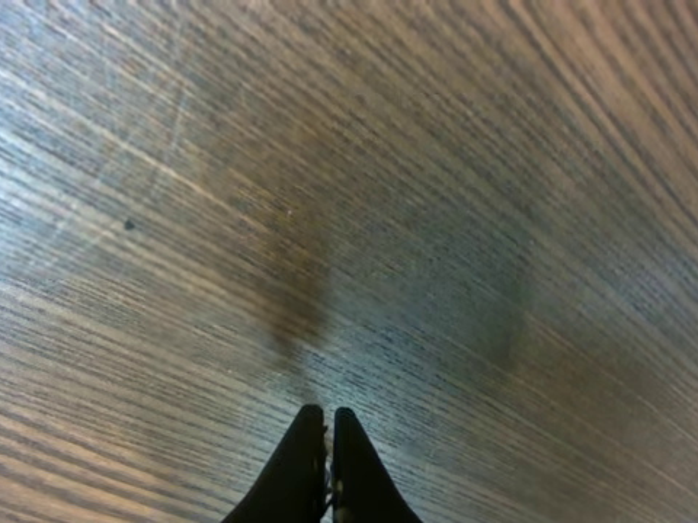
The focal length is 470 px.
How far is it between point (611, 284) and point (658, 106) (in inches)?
1.60

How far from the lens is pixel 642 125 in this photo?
3.78 inches

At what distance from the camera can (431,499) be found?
0.138m

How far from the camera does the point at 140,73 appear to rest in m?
0.074

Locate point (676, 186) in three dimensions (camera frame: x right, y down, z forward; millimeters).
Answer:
(71, -16, 104)

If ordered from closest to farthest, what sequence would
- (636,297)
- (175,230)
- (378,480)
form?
(378,480) → (175,230) → (636,297)

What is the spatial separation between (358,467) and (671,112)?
9.1cm

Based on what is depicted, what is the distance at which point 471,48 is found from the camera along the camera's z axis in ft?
0.271

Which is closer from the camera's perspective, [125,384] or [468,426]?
[125,384]

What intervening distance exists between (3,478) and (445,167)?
0.121 meters

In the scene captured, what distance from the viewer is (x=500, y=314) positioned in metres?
0.111

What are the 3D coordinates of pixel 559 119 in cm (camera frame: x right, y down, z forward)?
(4.0, -2.7, 9.2)

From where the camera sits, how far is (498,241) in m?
0.102

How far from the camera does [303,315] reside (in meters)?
0.101

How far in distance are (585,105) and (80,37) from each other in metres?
0.089

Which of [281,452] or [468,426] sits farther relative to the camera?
[468,426]

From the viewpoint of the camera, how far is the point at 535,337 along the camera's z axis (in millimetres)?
117
